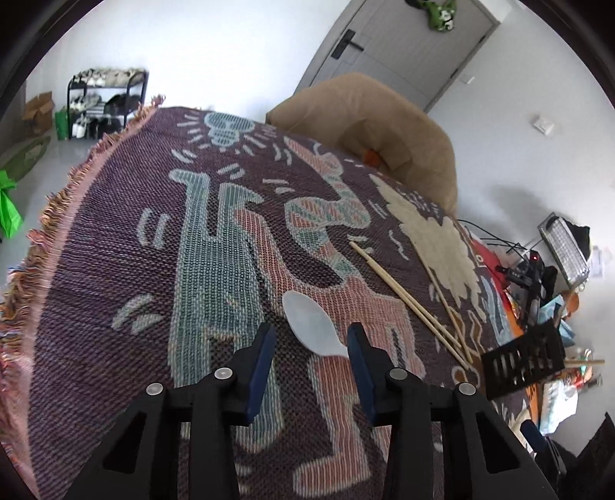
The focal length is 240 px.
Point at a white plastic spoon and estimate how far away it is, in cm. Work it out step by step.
Pixel: (310, 323)
Edges: (292, 290), (329, 356)
Size in the image = sqrt((329 - 292)^2 + (356 - 290)^2) = 76 px
True size: about 5.2 cm
Depth = focal length * true size / size in the image = 240 * 5.2 / 76 = 16.4 cm
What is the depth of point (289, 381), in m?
0.139
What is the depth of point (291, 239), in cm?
21.0
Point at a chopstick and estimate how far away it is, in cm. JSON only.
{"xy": [396, 287], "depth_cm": 23.6}
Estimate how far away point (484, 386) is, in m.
0.225
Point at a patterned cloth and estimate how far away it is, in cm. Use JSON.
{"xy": [176, 240], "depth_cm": 15.5}
